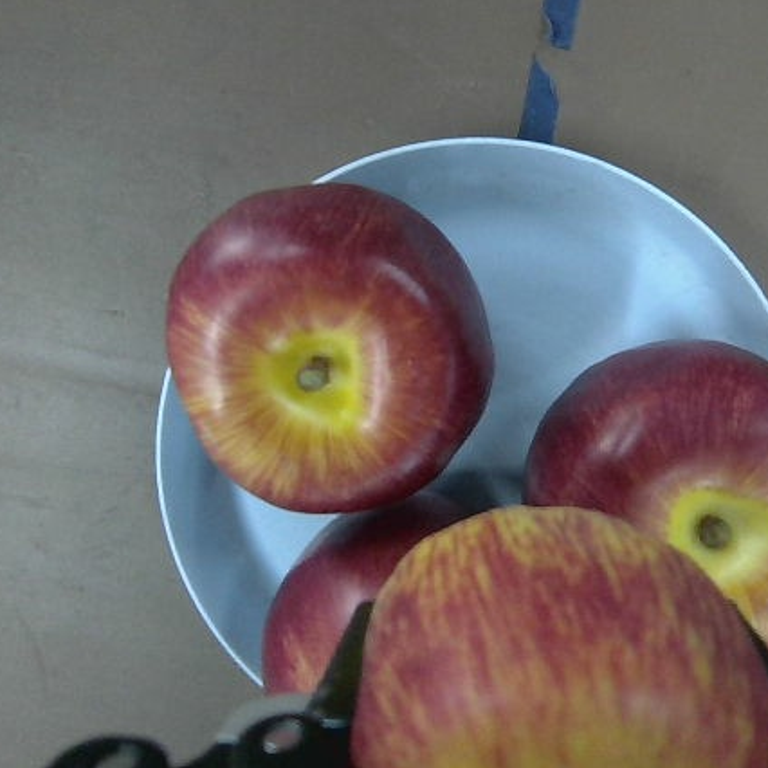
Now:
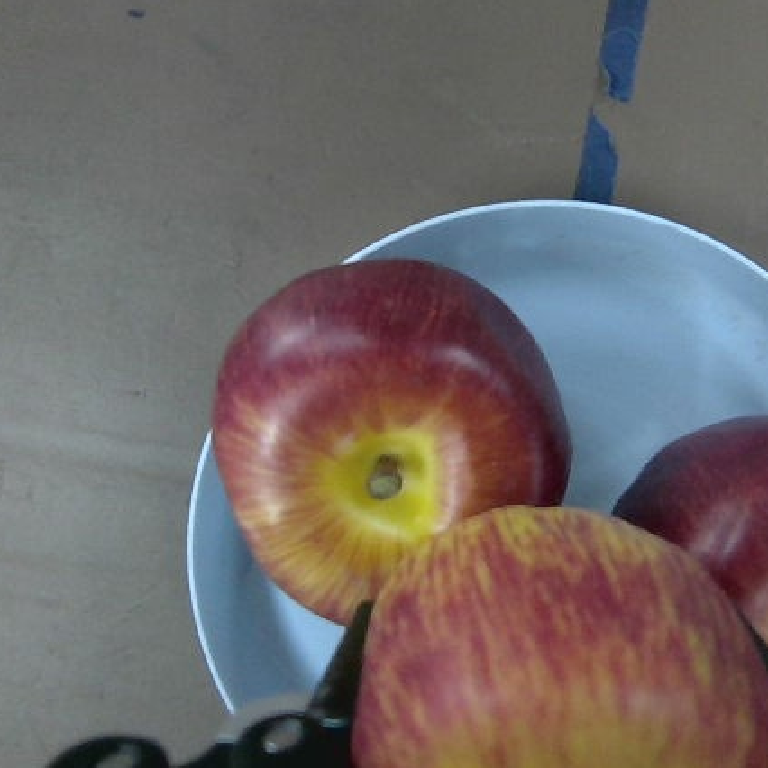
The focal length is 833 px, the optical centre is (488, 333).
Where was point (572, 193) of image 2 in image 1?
[514, 134]
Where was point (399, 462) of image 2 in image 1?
[330, 363]
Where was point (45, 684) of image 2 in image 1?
[31, 576]
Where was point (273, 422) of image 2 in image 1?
[213, 319]
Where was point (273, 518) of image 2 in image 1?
[213, 404]
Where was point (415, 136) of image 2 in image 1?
[371, 77]
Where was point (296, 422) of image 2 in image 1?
[234, 320]
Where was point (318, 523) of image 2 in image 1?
[253, 410]
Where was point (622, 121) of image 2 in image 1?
[563, 67]
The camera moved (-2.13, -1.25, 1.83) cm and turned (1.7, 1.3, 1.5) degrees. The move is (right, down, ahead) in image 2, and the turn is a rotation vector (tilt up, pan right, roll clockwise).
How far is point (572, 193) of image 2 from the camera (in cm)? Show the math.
Match in image 1: (514, 134)
Lens distortion: small
Without the rotation = (514, 134) rotated by (-1.7, -1.3, -1.5) degrees = (490, 160)
Shift in x = 490 − 572 = -82 px
Pixels from centre = 490 − 488 = 2 px
Depth = (focal length × move right − pixels from centre × move ahead) ÷ shift = (833 × (-2.13) − 2 × 1.83) ÷ (-82) = (-1774.29 − 3.66) ÷ (-82) = -1777.95 ÷ (-82) = 21.7 cm
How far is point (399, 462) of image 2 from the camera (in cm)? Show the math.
Match in image 1: (330, 363)
Lens distortion: small
Without the rotation = (330, 363) rotated by (-1.7, -1.3, -1.5) degrees = (311, 392)
Shift in x = 311 − 399 = -88 px
Pixels from centre = 311 − 488 = -177 px
Depth = (focal length × move right − pixels from centre × move ahead) ÷ shift = (833 × (-2.13) − (-177) × 1.83) ÷ (-88) = (-1774.29 − (-323.91)) ÷ (-88) = -1450.38 ÷ (-88) = 16.5 cm
